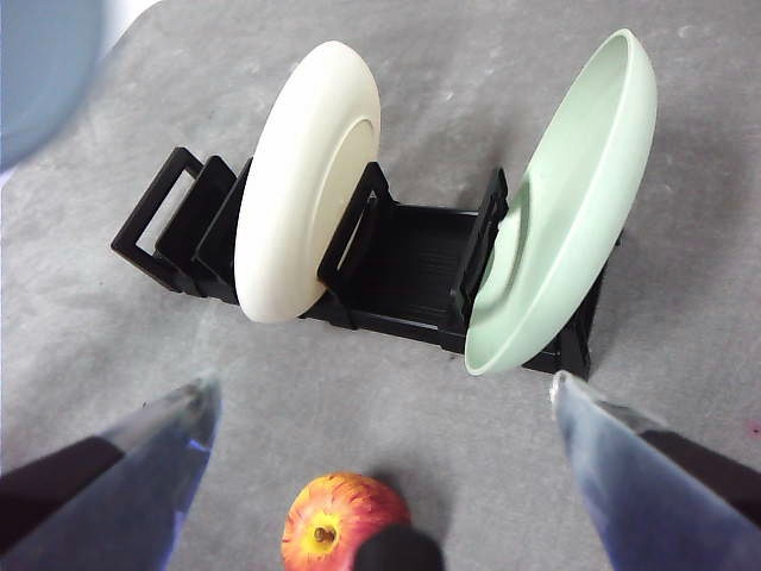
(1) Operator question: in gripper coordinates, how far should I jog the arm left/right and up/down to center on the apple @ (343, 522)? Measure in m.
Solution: left 0.025 m, down 0.156 m
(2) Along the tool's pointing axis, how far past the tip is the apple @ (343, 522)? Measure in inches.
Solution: 4.4 in
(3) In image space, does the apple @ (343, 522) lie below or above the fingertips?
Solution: below
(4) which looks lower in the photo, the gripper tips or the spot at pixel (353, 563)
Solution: the spot at pixel (353, 563)
